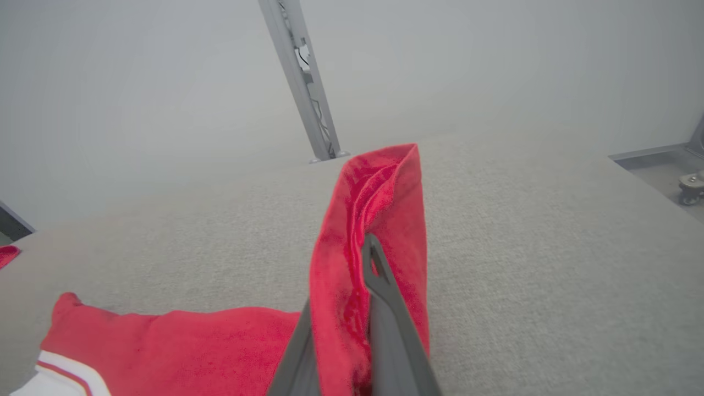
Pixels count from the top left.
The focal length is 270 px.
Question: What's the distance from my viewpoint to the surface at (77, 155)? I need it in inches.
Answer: About 27.5 inches from the camera.

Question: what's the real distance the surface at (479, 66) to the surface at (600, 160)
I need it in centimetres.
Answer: Best guess: 39.4 centimetres.

